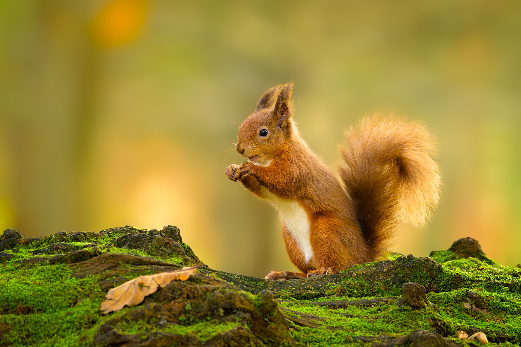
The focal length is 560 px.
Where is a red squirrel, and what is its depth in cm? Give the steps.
Pixel: (328, 199)
Endpoints: (231, 165), (435, 207)
Apparent size = √((435 − 231)² + (207 − 165)²) = 208 px
Actual size ≈ 20.5 cm
Distance = focal length × actual size / apparent size = 560 × 20.5 / 208 = 55.2 cm
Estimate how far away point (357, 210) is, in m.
0.553
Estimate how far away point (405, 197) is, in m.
0.553
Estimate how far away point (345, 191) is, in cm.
56.5
